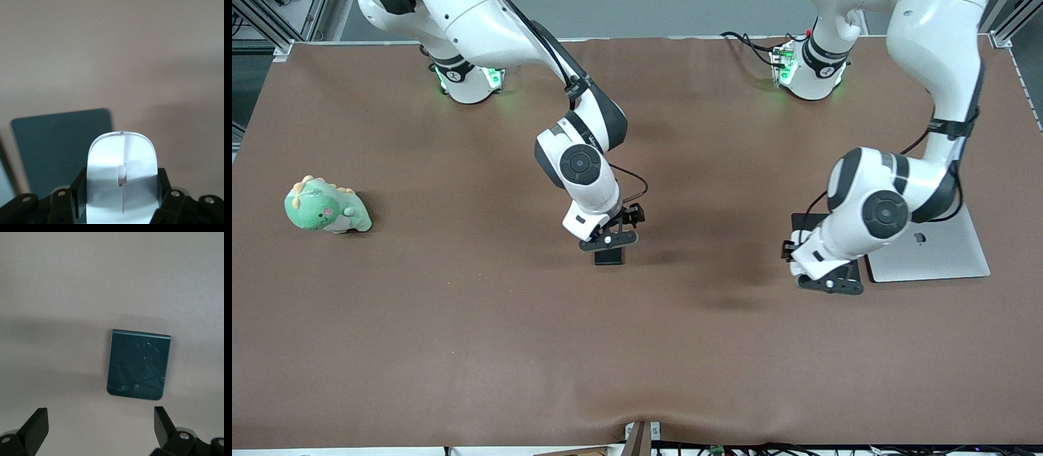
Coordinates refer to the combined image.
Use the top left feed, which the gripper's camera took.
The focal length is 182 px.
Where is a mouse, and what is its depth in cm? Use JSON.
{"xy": [122, 179], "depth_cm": 13.1}
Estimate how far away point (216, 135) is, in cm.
28.4
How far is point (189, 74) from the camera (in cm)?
26.3
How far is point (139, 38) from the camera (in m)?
0.253
